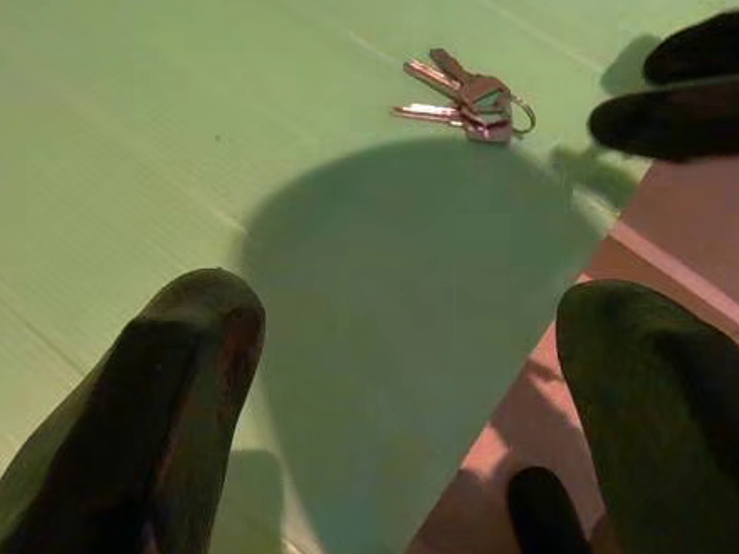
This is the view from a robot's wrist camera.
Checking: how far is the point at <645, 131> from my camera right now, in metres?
0.236
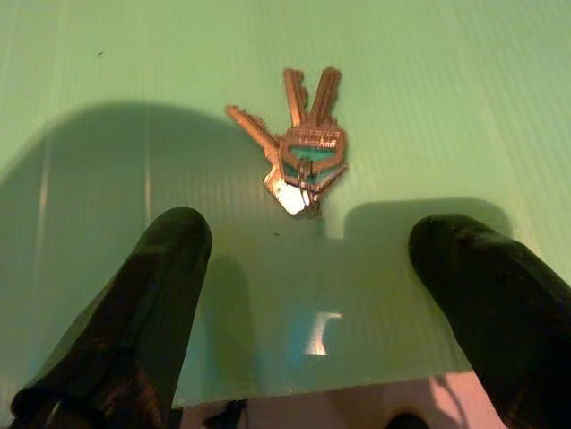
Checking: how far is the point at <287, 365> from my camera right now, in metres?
0.102
